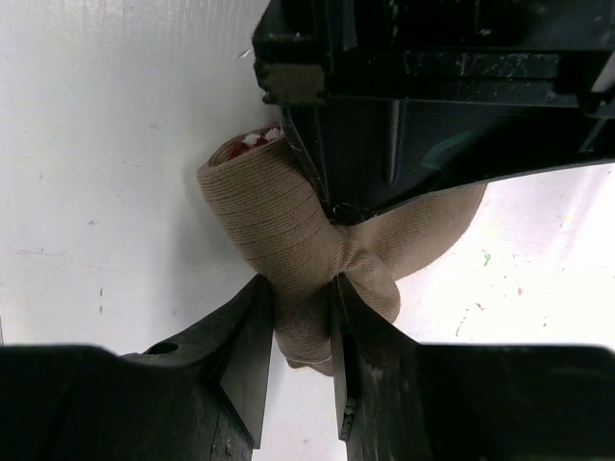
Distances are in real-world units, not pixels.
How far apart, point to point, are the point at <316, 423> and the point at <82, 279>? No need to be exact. roughly 15 cm
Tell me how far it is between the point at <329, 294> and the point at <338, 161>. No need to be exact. roughly 5 cm
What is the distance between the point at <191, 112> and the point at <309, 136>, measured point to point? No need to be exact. roughly 6 cm
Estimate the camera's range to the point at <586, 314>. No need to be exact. roughly 25 cm
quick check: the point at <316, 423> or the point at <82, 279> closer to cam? the point at <82, 279>
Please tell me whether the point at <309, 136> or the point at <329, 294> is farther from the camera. the point at <329, 294>
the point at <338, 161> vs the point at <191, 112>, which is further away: the point at <191, 112>
